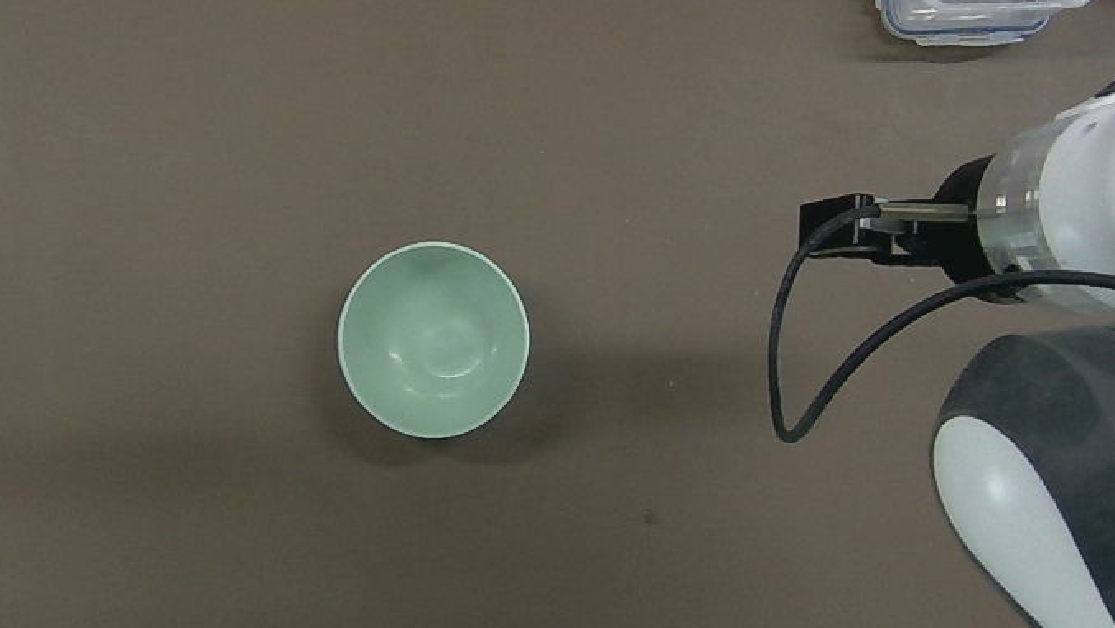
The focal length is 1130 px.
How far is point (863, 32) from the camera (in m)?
0.877
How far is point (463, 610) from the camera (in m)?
0.829
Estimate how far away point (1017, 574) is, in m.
0.382
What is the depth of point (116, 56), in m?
0.879
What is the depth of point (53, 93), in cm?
87.5
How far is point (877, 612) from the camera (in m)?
0.823
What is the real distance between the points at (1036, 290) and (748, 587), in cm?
41.5
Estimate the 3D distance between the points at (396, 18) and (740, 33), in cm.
26.8
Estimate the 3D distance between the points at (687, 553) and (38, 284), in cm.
52.4
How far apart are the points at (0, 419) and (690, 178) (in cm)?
55.1
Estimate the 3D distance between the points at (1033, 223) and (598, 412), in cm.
42.0
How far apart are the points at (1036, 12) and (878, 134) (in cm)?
15.3
